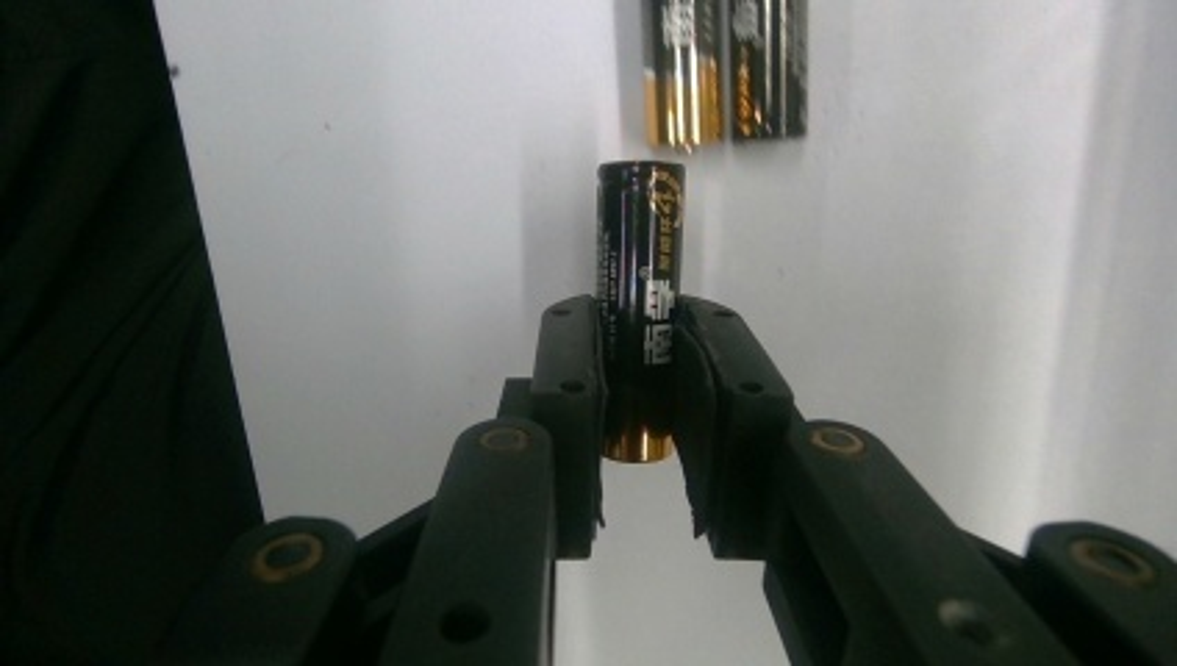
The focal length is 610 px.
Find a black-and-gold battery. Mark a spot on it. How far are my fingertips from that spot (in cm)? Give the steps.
Where the fingertips would meet: at (635, 368), depth ≈ 11.2 cm
Black-and-gold battery: at (767, 45), depth ≈ 10.7 cm
Ahead = object depth − fingertip depth = 10.7 − 11.2 = -0.5 cm
Right of the fingertips ≈ 2.3 cm
Down from the fingertips ≈ -5.8 cm
Total distance = √(ahead² + right² + down²) = √((-0.5)² + 2.3² + (-5.8)²) = 6.3 cm
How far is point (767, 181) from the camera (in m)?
0.12
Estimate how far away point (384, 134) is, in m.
0.12
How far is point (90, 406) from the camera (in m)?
0.21
